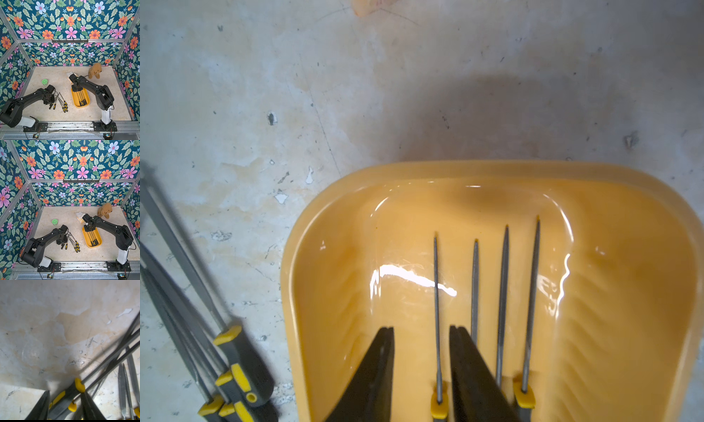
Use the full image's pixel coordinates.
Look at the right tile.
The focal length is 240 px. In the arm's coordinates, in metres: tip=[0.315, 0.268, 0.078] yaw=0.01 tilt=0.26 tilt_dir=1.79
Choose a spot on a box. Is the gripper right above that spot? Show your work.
Box: at (345, 274)
Going straight down, the gripper lands at: (420, 266)
Offset right in the image ≈ -0.046 m
Offset up in the image ≈ 0.000 m
Image right, in the arm's axes = (cos(yaw), sin(yaw)) = (cos(0.01), sin(0.01)) = (1.000, 0.010)
Image up, in the arm's axes = (-sin(yaw), cos(yaw)) = (-0.010, 1.000)
Move = offset right × image right + offset up × image up = -0.046 × (1.000, 0.010) + 0.000 × (-0.010, 1.000) = (-0.046, 0.000) m
Target = tip + move = (0.315, 0.268) + (-0.046, 0.000) = (0.269, 0.268) m
Length of the move = √((-0.046)² + 0.000²) = 0.046 m
Lined up (within 0.02 m)? 0.046 ≥ 0.02, so no
